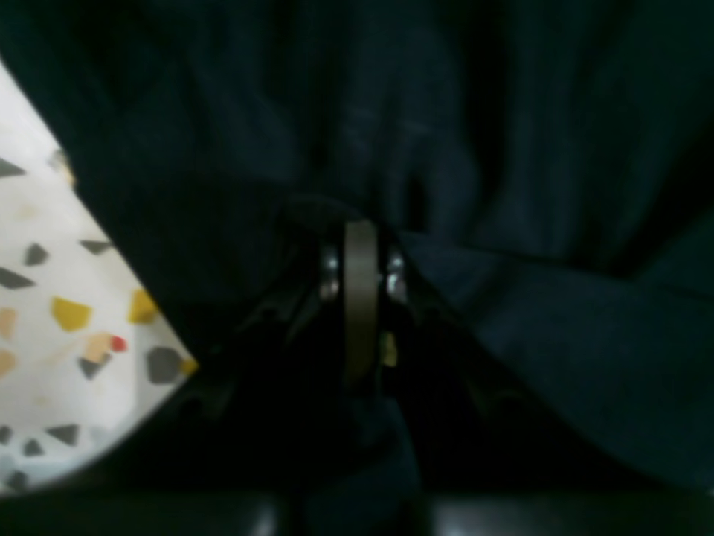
### Let me know the depth of pixel column 167, row 368. [mm]
about 145 mm

### Let me know the depth of pixel column 515, row 226. [mm]
about 148 mm

### Let me know the depth of pixel column 558, row 267. [mm]
about 152 mm

### Let me know the depth of pixel column 283, row 259. [mm]
about 143 mm

### Let me know the depth of pixel column 538, row 202. [mm]
about 148 mm

